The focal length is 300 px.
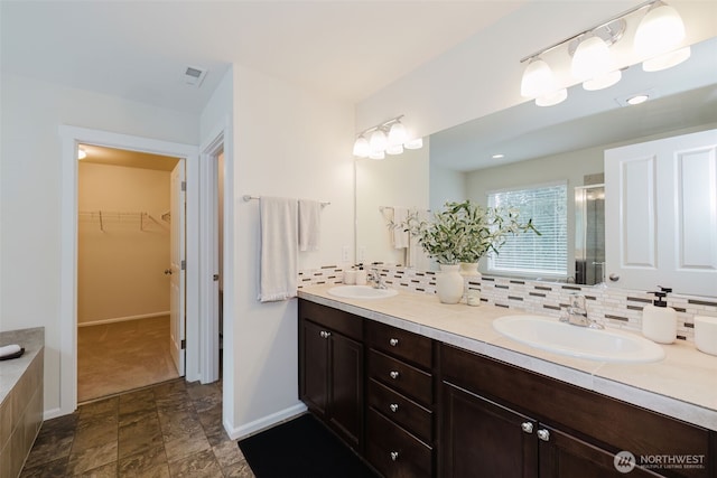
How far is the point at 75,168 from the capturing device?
2.28 meters

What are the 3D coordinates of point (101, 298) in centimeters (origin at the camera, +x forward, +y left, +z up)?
(450, 384, -89)

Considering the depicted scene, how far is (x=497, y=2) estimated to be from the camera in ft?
4.96

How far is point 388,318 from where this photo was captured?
149 centimetres

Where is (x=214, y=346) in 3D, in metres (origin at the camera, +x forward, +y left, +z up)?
(2.73, 1.30, -0.97)

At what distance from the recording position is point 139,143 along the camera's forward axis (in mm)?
2510

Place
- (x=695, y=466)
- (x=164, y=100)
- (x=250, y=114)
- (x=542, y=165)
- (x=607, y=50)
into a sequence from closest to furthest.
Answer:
(x=695, y=466)
(x=607, y=50)
(x=542, y=165)
(x=250, y=114)
(x=164, y=100)

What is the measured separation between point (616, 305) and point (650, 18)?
1.11 m

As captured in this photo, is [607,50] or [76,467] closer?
[607,50]

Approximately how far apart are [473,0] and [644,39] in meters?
0.76

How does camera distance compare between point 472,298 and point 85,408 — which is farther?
point 85,408

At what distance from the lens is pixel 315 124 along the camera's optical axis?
236cm

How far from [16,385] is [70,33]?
75.6 inches

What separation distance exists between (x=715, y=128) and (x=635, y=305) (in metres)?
0.69

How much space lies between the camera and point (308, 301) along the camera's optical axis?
6.88 ft

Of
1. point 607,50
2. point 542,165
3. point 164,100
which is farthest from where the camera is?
point 164,100

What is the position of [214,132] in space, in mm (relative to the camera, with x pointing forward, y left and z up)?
(2305, 1101, 814)

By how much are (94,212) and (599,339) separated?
19.3 ft

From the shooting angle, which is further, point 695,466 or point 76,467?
point 76,467

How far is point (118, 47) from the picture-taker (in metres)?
1.81

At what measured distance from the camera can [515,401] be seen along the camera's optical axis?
1017mm

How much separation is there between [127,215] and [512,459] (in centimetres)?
563

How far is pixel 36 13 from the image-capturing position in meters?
1.54
